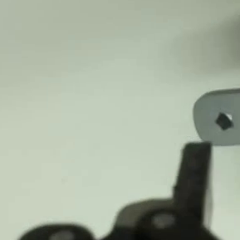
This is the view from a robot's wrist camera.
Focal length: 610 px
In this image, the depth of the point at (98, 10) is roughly 13 inches.
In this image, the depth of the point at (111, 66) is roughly 13 inches.
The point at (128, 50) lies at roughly 13 inches from the camera.
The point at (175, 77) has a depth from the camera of 13 inches.
